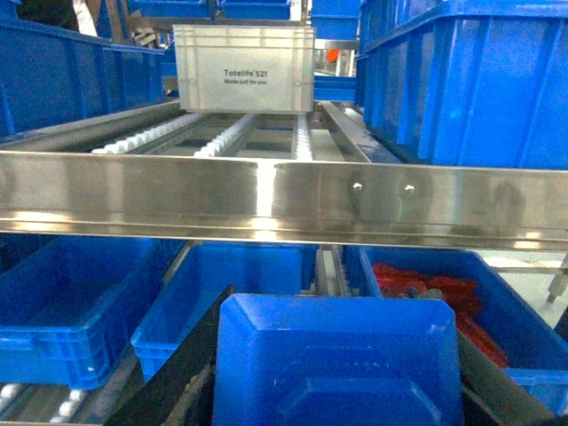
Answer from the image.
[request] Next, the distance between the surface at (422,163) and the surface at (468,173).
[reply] 57mm
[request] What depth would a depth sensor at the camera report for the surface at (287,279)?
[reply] 1058mm
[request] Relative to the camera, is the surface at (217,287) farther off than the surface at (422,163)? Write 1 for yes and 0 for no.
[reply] 1
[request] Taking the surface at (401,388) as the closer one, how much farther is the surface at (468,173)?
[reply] 318mm
